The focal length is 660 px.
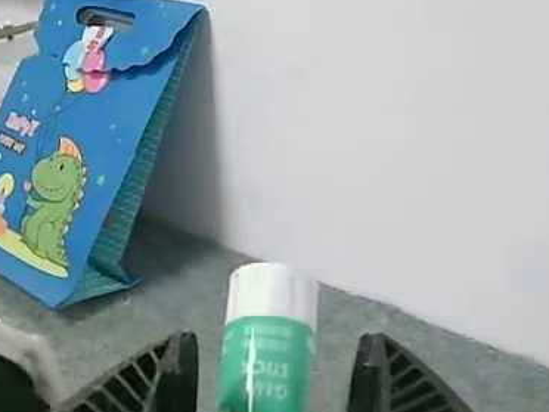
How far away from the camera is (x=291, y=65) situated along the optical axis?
50.7 cm

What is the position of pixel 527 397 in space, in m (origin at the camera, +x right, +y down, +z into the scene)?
(0.162, 0.123, 0.431)

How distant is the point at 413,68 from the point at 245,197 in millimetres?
208

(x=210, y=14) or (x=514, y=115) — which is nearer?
(x=514, y=115)

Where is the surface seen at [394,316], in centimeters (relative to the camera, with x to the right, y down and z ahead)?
(9.3, 8.6, 51.6)

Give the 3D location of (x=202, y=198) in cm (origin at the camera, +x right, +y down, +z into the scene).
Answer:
(-6.8, -0.7, 63.3)

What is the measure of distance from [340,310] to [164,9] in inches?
11.27

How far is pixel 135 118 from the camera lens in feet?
1.834

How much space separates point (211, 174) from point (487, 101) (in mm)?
272

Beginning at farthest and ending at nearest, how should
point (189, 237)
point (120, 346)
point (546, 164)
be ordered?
1. point (189, 237)
2. point (120, 346)
3. point (546, 164)

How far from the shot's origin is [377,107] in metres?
0.473

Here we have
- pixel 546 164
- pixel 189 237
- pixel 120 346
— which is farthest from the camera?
pixel 189 237

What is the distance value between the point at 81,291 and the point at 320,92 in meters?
0.255

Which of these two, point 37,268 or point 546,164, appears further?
point 37,268

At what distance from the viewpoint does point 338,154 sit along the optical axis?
20.06 inches

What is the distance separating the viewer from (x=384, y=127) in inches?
18.72

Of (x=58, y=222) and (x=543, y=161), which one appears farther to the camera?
(x=58, y=222)

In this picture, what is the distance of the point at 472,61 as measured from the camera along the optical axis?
1.368 ft

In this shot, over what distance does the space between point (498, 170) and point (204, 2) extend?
266 mm

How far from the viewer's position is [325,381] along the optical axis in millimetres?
454

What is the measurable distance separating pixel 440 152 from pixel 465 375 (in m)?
0.151

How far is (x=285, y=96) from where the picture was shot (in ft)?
1.712

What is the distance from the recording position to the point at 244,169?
58.1cm
